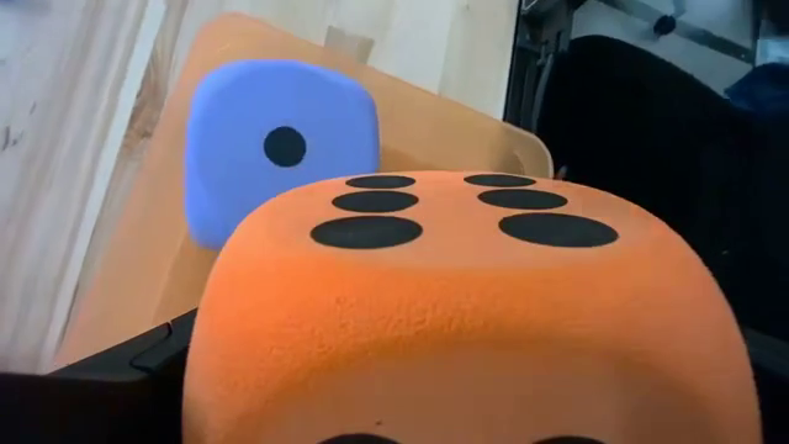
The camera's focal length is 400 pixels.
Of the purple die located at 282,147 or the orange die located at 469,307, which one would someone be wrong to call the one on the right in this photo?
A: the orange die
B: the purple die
B

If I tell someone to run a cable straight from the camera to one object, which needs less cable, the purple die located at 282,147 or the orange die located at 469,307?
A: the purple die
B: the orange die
B

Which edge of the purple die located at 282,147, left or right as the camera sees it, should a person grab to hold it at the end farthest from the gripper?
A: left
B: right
A

